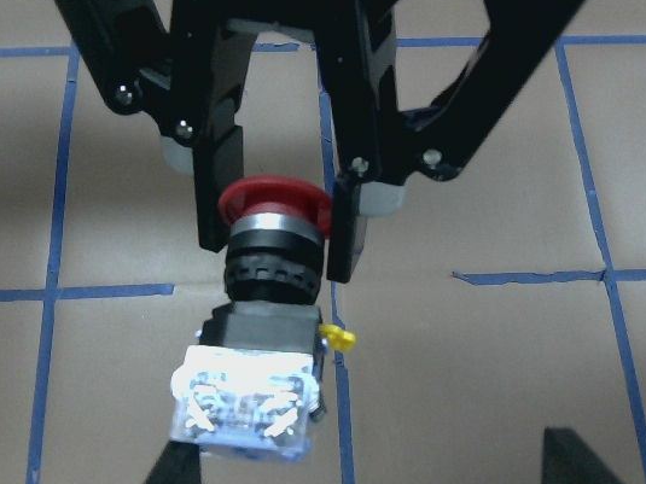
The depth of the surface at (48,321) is 0.46 m.
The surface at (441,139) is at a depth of 0.15 m.
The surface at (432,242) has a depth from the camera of 0.49 m.
